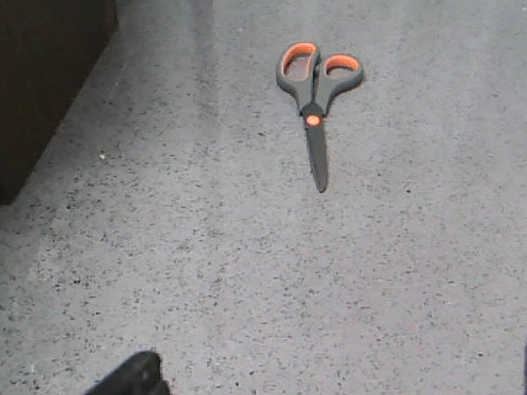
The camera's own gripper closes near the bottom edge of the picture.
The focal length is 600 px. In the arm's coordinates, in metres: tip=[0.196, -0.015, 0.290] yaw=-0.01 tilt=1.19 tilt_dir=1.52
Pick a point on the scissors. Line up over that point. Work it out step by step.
Scissors: pixel (314, 92)
Spot straight below the gripper: below the picture
Offset right in the picture ≈ -0.012 m
Offset up in the picture ≈ 0.405 m
Picture right, in the arm's axes = (cos(yaw), sin(yaw)) = (cos(-0.01), sin(-0.01)) = (1.000, -0.010)
Picture up, in the arm's axes = (-sin(yaw), cos(yaw)) = (0.010, 1.000)
Move = offset right * picture right + offset up * picture up = -0.012 * (1.000, -0.010) + 0.405 * (0.010, 1.000) = (-0.008, 0.405) m
Target = tip + move = (0.196, -0.015) + (-0.008, 0.405) = (0.188, 0.390) m
Length of the move = sqrt((-0.008)^2 + 0.405^2) = 0.405 m
Already lined up (within 0.02 m)? 0.405 >= 0.02, so no
